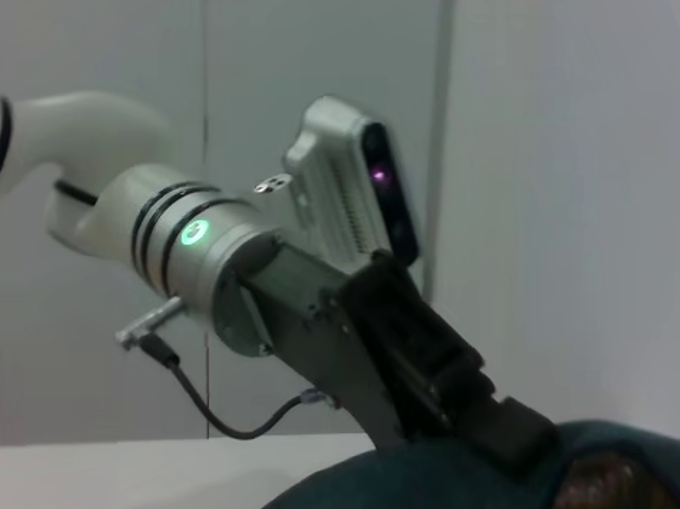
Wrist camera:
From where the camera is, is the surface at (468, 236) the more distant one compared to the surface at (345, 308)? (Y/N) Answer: Y
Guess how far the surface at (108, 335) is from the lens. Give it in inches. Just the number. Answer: 53.7
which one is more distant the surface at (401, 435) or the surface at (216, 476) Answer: surface at (216, 476)
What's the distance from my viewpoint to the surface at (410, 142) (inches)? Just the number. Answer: 49.9
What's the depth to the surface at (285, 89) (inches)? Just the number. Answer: 49.9
